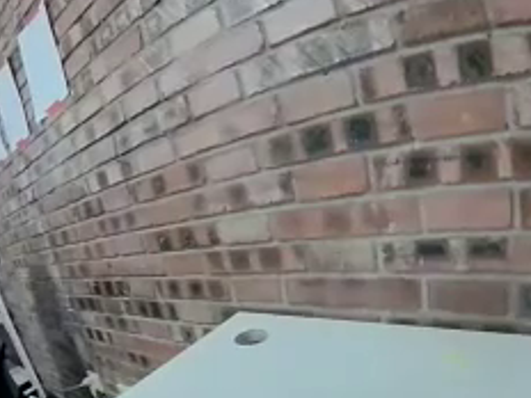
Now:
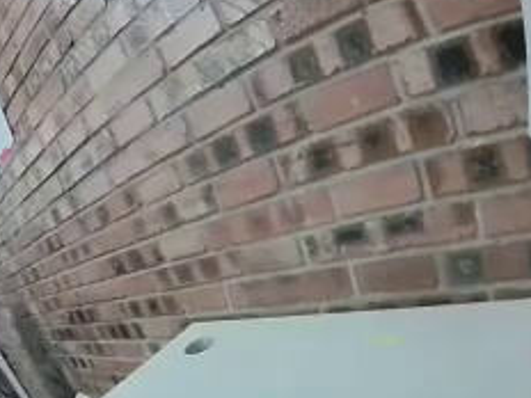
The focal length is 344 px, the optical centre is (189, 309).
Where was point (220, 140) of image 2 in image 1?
[313, 129]
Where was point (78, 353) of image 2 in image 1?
[97, 325]
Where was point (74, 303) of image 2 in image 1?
[104, 273]
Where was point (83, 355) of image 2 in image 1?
[102, 328]
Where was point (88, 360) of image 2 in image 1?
[107, 333]
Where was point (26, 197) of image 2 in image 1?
[70, 156]
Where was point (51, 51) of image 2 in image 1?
[131, 5]
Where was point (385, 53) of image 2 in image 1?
[503, 79]
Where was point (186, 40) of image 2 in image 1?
[294, 19]
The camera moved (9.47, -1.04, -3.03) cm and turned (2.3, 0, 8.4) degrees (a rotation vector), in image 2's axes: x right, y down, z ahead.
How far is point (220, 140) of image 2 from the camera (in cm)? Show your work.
In image 1: (313, 129)
Lens distortion: too large to triangulate
Depth ≈ 50.2 cm
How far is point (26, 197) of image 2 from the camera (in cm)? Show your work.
In image 1: (70, 156)
Lens distortion: too large to triangulate
Depth ≈ 96.0 cm
